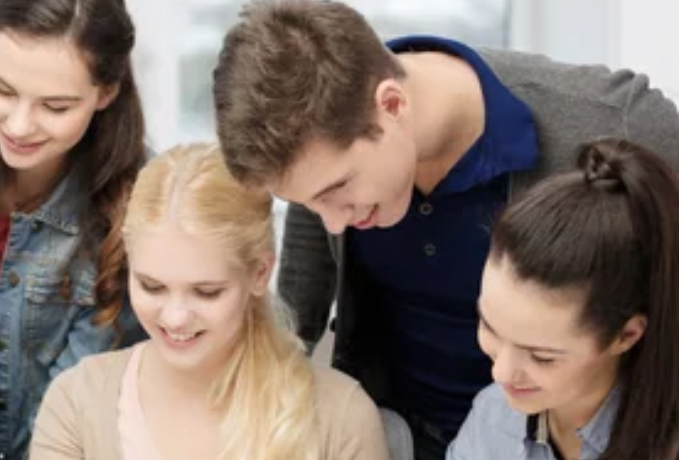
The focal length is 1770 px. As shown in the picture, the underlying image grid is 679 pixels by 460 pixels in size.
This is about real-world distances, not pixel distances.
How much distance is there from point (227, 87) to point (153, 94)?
2.16 m

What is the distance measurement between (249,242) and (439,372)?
0.30 metres

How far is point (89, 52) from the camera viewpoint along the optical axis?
208 cm

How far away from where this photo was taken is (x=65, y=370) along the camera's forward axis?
2.13 meters

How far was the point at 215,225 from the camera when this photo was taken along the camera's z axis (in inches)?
74.5

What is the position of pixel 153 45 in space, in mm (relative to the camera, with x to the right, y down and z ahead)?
(-401, -398, 3834)

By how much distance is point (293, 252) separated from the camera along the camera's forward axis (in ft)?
7.06

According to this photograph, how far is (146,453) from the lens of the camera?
1957mm

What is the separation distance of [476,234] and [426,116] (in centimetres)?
15

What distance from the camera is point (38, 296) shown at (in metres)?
2.16

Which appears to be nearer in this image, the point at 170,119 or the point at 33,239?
the point at 33,239

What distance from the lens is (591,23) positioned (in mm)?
4033

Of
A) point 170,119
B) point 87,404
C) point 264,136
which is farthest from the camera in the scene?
point 170,119

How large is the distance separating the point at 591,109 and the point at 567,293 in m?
0.36

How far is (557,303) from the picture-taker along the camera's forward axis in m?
1.59

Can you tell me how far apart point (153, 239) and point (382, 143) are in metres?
0.31

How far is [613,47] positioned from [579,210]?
7.45 feet

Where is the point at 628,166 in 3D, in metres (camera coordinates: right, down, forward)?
(0.26, -0.06, 1.63)

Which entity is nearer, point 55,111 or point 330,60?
point 330,60

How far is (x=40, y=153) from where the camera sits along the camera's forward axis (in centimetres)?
207

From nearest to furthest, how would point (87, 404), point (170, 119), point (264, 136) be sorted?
point (264, 136) → point (87, 404) → point (170, 119)

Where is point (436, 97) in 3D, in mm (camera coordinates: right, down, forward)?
(100, -137, 1856)
